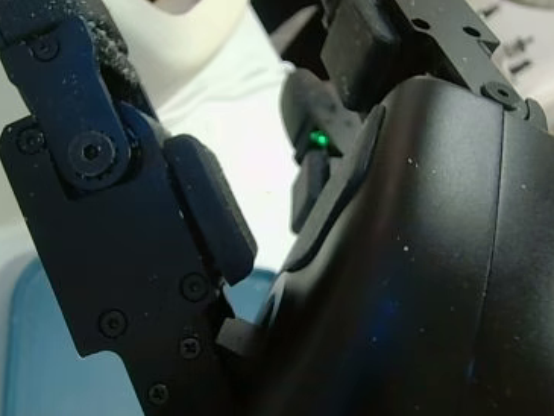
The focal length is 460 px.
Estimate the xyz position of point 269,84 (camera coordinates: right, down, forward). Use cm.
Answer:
(-1.0, -15.4, 55.8)

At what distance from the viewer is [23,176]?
0.225 ft

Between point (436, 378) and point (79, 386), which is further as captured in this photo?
point (79, 386)

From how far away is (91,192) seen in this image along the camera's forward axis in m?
0.07

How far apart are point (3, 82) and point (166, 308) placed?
13.3 centimetres

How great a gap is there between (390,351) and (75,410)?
0.730ft

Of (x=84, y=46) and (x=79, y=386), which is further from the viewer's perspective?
(x=79, y=386)

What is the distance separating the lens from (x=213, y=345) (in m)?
0.07

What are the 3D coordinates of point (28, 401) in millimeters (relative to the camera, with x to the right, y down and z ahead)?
(-116, 90, 214)

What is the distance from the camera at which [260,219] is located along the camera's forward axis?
424mm

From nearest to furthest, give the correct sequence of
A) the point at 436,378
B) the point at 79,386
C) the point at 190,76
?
the point at 436,378 < the point at 190,76 < the point at 79,386

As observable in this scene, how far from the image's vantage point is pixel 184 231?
6.9 cm

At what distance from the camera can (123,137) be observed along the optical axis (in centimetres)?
6.8

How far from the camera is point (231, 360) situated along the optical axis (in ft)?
0.22

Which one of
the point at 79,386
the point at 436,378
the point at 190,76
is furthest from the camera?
the point at 79,386

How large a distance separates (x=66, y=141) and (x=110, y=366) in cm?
21.1

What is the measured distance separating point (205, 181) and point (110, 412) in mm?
213

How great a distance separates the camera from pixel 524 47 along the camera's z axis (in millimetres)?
2749

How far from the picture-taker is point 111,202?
69mm

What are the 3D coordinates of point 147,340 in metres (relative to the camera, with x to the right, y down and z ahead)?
(-0.019, 0.020, 0.068)

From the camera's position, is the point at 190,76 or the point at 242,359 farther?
the point at 190,76

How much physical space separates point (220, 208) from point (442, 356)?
37 millimetres
